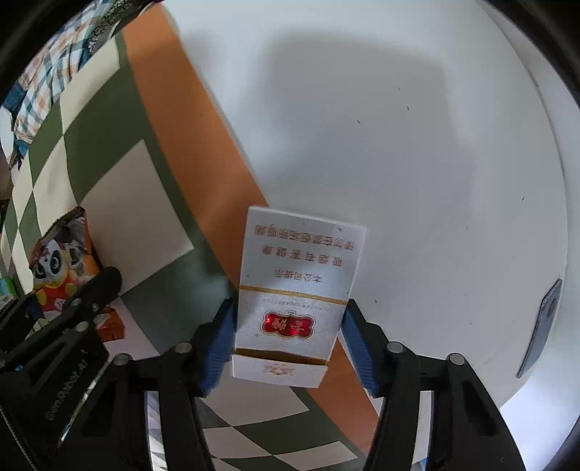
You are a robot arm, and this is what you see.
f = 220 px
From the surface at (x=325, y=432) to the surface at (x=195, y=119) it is 31.9 centimetres.
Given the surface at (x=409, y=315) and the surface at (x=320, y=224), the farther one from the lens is the surface at (x=409, y=315).
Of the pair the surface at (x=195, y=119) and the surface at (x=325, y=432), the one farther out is the surface at (x=325, y=432).
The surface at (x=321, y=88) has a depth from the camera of 11.5 centimetres.
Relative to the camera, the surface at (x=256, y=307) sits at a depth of 12.5 centimetres.
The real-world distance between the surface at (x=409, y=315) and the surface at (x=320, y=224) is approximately 10.9 centimetres.
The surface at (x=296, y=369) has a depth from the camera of 13.2 centimetres.
